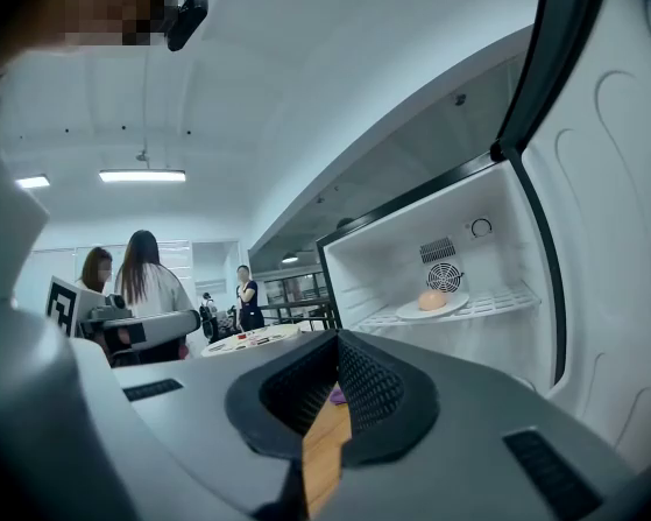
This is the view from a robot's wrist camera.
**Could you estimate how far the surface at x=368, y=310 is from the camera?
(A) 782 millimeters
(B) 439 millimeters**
B

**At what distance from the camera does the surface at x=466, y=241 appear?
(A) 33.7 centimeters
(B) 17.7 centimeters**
A

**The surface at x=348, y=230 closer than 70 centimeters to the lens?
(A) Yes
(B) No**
A

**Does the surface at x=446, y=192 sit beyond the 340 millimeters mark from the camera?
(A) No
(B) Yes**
A

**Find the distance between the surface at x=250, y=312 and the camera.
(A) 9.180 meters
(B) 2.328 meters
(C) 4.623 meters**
B

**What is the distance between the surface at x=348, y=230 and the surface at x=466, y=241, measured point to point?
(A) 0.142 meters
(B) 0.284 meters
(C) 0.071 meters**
B

